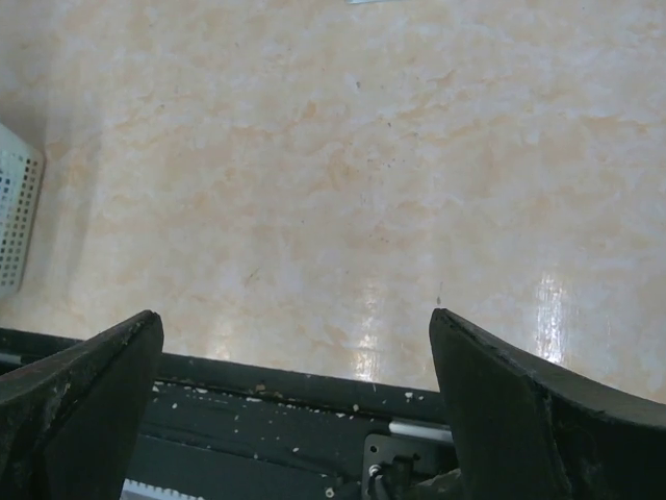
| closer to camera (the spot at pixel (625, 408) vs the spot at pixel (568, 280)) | The spot at pixel (625, 408) |
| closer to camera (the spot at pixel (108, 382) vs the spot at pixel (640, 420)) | The spot at pixel (640, 420) |
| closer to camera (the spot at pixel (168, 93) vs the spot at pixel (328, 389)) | The spot at pixel (328, 389) |
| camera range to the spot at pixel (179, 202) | 51.9 centimeters |
